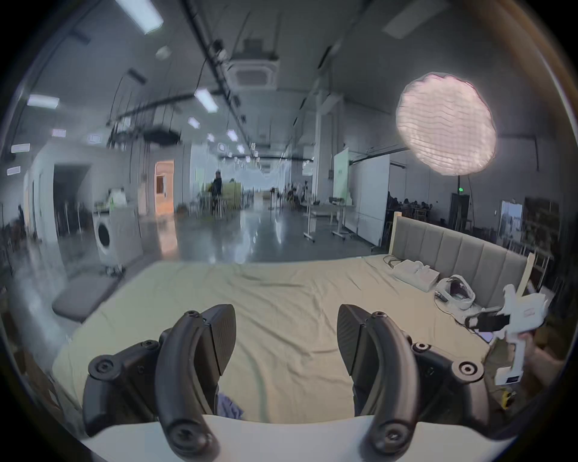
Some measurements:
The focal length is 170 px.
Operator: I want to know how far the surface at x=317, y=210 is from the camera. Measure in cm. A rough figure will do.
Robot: approx. 335 cm
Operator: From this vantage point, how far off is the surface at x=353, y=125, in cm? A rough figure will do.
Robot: approx. 619 cm
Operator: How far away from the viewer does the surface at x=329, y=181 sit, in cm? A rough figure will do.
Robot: approx. 600 cm
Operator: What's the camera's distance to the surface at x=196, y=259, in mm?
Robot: approx. 2312 mm
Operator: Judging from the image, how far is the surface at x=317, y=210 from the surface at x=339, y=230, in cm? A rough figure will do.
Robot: approx. 96 cm
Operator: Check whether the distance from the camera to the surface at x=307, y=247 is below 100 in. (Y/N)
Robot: N
